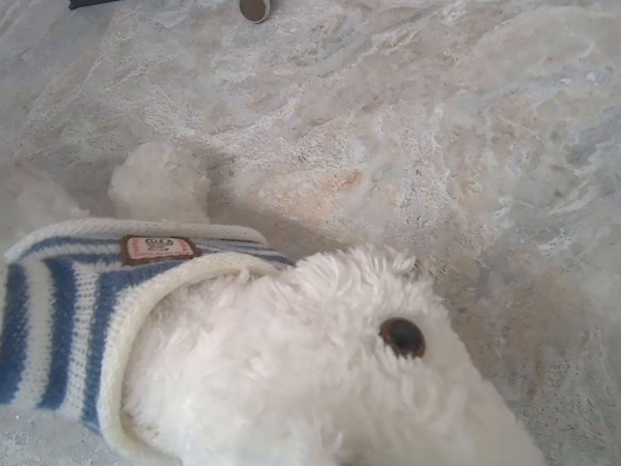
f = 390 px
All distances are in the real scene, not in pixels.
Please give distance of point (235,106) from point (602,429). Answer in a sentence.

That's roughly 0.333 m.

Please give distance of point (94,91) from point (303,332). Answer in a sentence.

That's roughly 0.398 m.

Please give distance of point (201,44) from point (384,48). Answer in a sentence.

That's roughly 0.179 m.

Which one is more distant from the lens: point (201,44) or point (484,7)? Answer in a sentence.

Point (201,44) is further away.

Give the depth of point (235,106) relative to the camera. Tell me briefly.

0.353 m or so.

